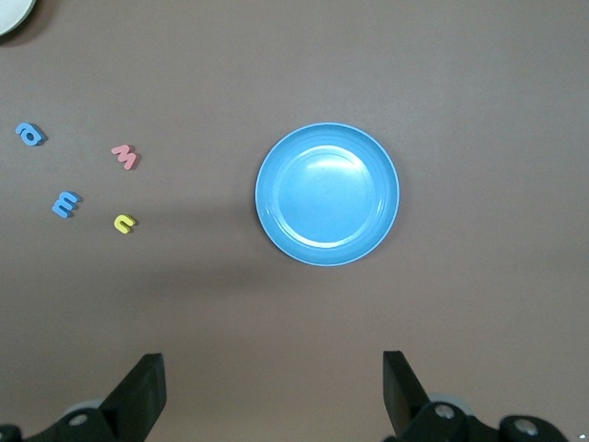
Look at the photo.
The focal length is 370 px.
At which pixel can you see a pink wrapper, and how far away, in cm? Not found
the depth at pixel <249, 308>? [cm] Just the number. 55.7
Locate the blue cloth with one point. Not in the image
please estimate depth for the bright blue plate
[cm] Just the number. 52.5
